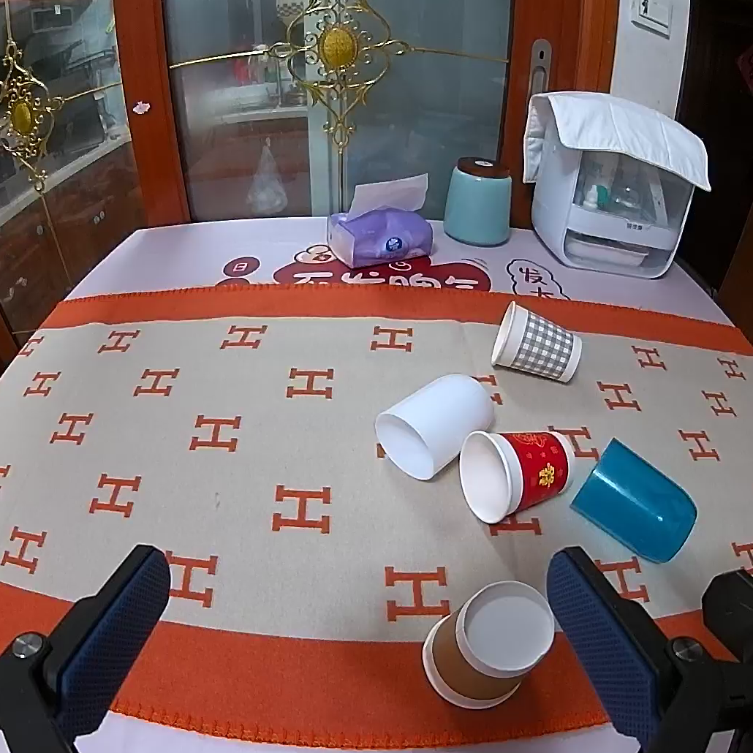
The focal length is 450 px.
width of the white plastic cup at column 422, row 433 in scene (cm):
6
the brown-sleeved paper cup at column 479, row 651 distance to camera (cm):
20
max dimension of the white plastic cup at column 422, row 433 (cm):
10
